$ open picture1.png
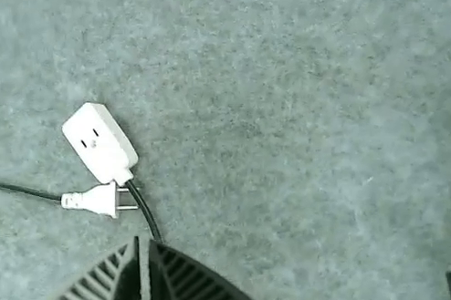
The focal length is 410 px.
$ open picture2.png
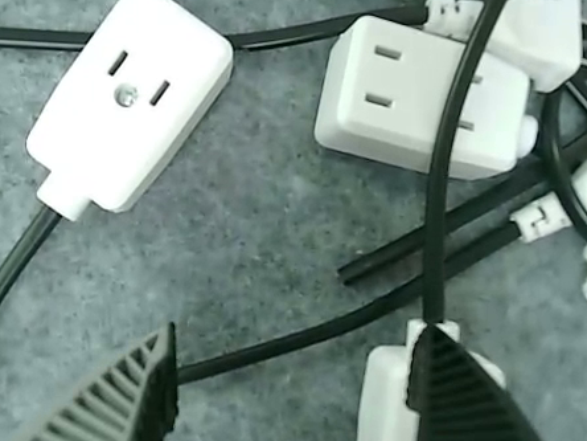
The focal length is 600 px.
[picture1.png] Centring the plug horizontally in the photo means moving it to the right.
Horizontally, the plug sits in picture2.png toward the left.
